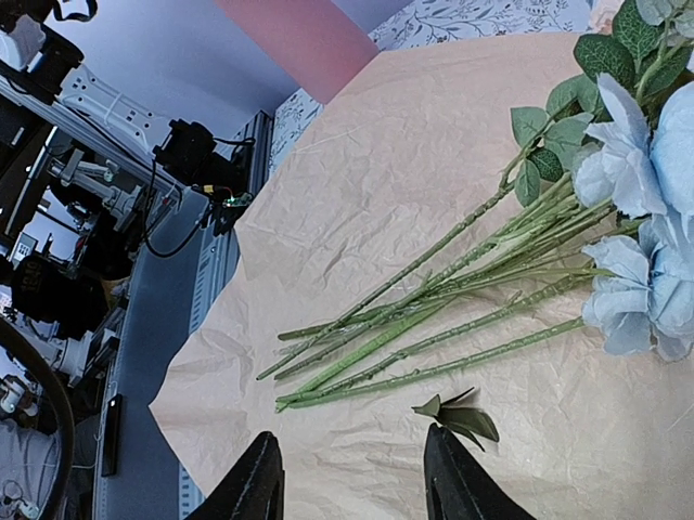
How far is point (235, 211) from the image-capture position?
1.766ft

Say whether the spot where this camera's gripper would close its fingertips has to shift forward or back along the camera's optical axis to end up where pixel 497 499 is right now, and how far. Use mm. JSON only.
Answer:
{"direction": "back", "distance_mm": 37}

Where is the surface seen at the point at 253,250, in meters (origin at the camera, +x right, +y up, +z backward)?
(-0.102, 0.008, -0.387)

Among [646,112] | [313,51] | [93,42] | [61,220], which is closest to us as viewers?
[646,112]

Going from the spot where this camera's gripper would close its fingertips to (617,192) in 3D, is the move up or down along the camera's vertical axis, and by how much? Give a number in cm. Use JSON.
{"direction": "up", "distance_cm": 7.8}

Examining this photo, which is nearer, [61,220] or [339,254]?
[339,254]

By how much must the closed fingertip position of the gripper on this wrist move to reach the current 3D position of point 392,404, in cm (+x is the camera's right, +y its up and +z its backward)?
(2.7, -4.5, -13.8)

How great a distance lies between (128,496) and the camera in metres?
0.423

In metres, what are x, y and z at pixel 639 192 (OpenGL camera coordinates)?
(0.113, 0.026, -0.112)

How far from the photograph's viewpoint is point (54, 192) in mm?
2885

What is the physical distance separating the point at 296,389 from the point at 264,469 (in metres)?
0.235

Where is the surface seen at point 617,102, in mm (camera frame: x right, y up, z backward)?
(102, 59, -106)

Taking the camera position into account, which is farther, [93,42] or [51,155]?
[51,155]

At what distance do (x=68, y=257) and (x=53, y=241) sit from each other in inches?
9.80

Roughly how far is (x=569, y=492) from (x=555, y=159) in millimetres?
189

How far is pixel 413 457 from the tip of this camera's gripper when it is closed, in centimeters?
12.8

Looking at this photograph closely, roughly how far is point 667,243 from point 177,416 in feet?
1.377

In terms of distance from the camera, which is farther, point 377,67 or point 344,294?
point 377,67

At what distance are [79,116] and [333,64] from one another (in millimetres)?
620

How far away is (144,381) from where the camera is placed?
1.749 feet

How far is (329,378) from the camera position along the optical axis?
0.281m

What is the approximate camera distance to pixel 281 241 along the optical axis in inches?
14.06

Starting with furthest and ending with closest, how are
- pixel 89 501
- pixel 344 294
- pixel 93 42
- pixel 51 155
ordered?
pixel 51 155 → pixel 89 501 → pixel 93 42 → pixel 344 294

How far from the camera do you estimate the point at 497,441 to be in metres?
0.172

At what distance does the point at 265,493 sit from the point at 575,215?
0.168 metres

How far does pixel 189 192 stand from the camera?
0.807m

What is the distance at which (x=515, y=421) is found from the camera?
171 millimetres
